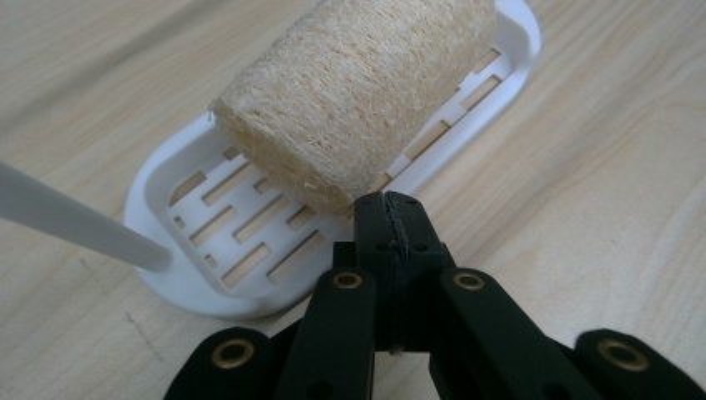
What distance is there between pixel column 140, row 152 and pixel column 120, row 257?
[A] 63 mm
[B] 113 mm
Answer:
A
What distance is there between pixel column 405, row 124 and pixel column 137, row 102?
[A] 109 mm
[B] 168 mm
[C] 71 mm
Answer:
A
I want to know how far pixel column 495, row 294 is from the camera.
[A] 67 mm
[B] 106 mm
Answer:
A
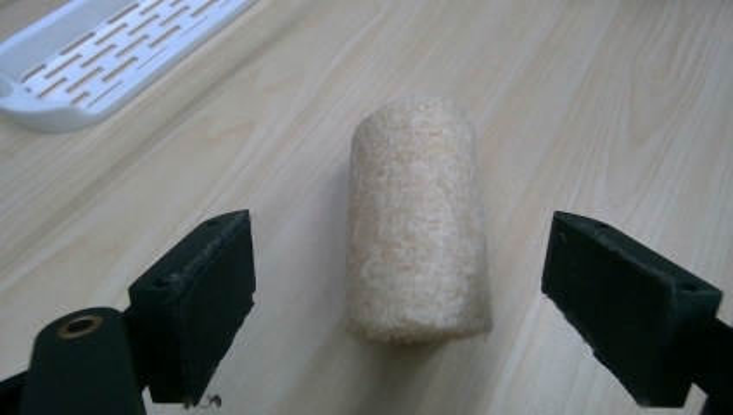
What distance is there between pixel column 474, row 104 and pixel column 270, row 324?
[A] 146 mm
[B] 74 mm
Answer:
A
What distance is there between pixel column 280, row 334 and pixel column 458, row 355?
[A] 45 mm
[B] 102 mm
[C] 68 mm
Answer:
C
I want to know how far pixel column 458, row 355 is from the camera.
[A] 61 mm
[B] 140 mm
[C] 40 mm
[D] 93 mm
Answer:
B
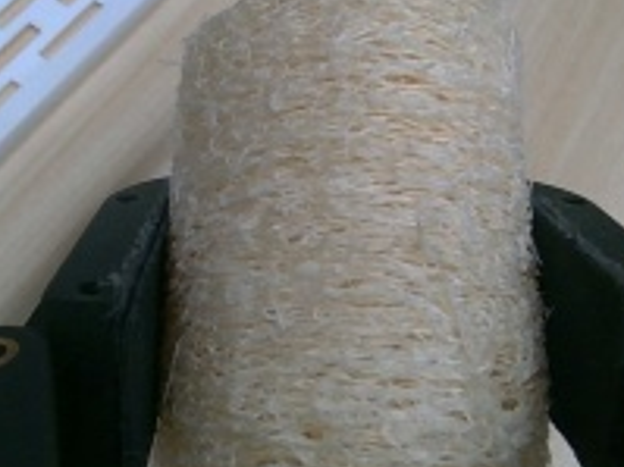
What distance is there between pixel column 217, row 387 and pixel column 130, row 412?
Answer:
13 mm
What distance is there between pixel column 277, row 333 and pixel column 211, row 311?
Answer:
8 mm
I want to know how far pixel column 130, row 412 is from the camera.
[A] 111 mm
[B] 178 mm
[C] 43 mm
[D] 69 mm
Answer:
D
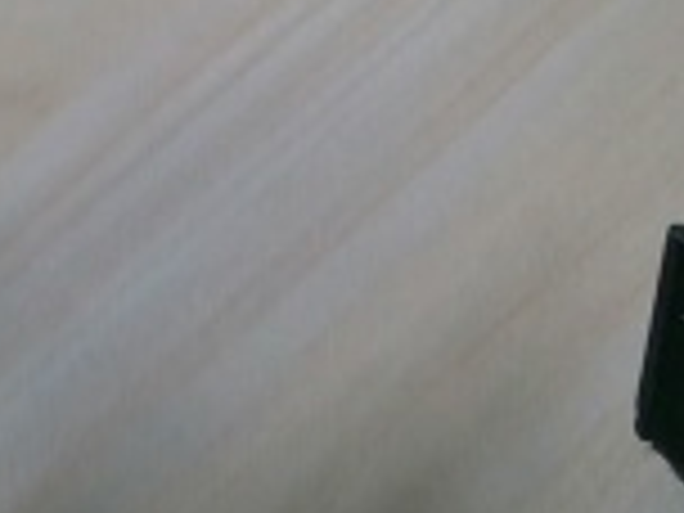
What distance is there between pixel column 263, row 353 and pixel column 681, row 132?
[A] 77 mm
[B] 111 mm
Answer:
A
What distance is there between pixel column 200, row 200 and pixel column 366, row 209?
[A] 25 mm
[B] 13 mm
Answer:
A
I want to know how far pixel column 200, row 200 is from the camera.
[A] 322 mm
[B] 148 mm
Answer:
B
